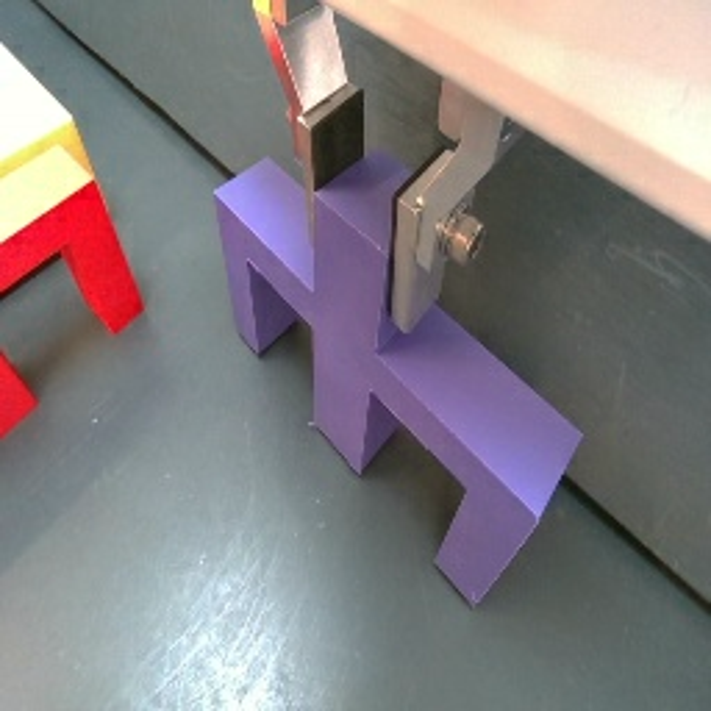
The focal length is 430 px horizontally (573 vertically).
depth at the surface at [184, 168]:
30.5 cm
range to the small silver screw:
10.9 cm
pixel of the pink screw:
not found
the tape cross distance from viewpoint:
no tape cross in this image
